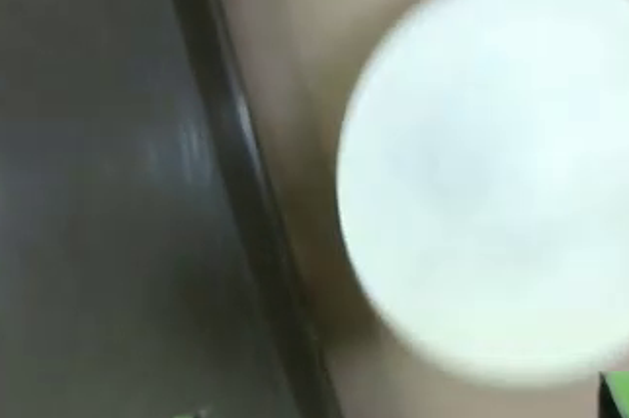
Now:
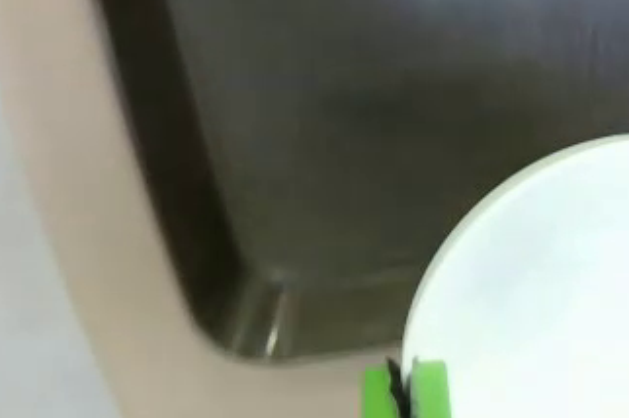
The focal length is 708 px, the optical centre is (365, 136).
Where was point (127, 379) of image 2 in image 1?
out of view
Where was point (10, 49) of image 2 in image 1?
out of view
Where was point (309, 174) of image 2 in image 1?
out of view
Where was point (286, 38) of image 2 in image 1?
out of view
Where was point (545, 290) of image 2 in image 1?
out of view
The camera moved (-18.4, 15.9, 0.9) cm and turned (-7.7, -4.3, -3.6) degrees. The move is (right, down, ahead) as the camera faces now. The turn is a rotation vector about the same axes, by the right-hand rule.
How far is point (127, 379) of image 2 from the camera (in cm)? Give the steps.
Same point in image 1: out of view, so can't triangulate
Depth by eye ≈ 29.4 cm
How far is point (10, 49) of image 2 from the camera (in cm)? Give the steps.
Same point in image 1: out of view, so can't triangulate
Depth by eye ≈ 25.2 cm
